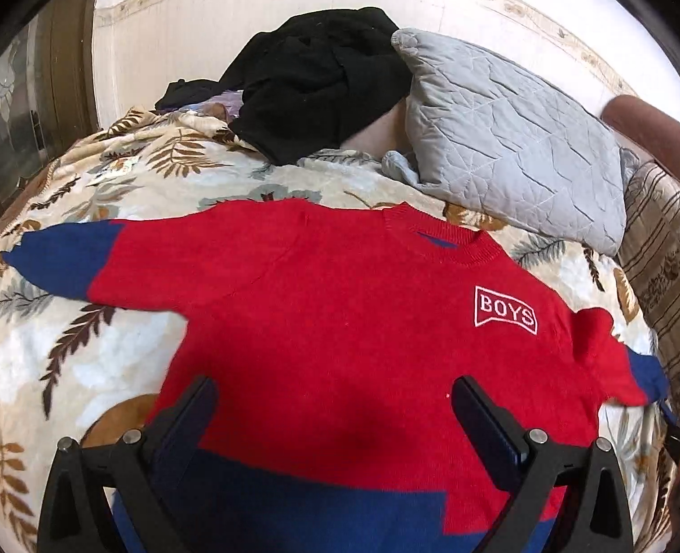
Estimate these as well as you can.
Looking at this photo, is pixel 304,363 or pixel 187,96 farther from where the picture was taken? Pixel 187,96
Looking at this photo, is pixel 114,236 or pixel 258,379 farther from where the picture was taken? Pixel 114,236
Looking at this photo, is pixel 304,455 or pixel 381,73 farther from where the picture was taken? Pixel 381,73
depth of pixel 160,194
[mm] 304 millimetres
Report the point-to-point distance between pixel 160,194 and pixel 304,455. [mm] 352 millimetres
